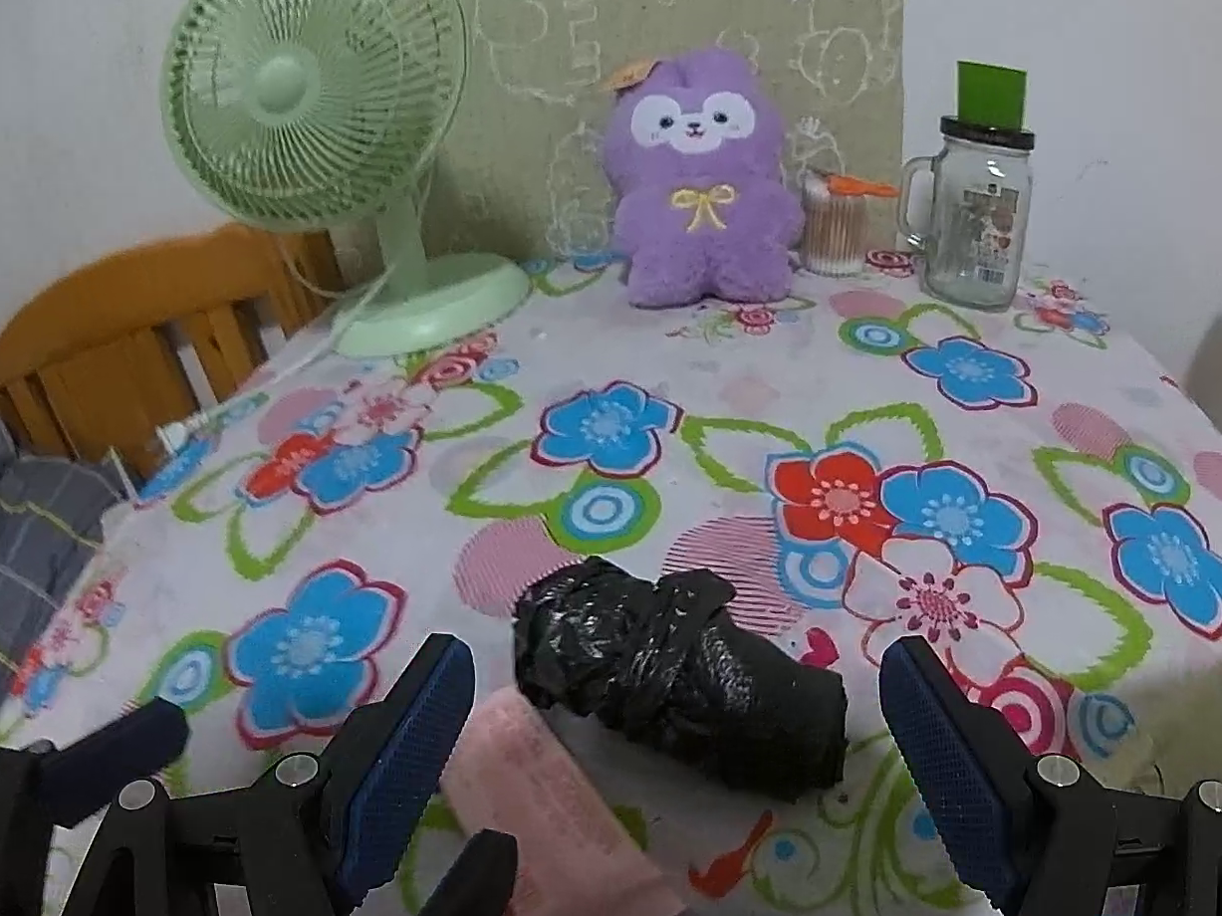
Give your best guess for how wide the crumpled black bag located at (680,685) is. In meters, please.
0.056m
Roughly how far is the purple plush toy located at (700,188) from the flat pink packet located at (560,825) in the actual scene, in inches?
15.3in
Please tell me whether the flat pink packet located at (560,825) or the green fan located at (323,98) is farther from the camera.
the green fan
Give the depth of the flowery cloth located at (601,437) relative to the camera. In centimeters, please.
30.8cm
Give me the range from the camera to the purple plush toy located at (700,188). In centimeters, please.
39.2cm
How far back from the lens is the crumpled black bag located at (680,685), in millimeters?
163mm
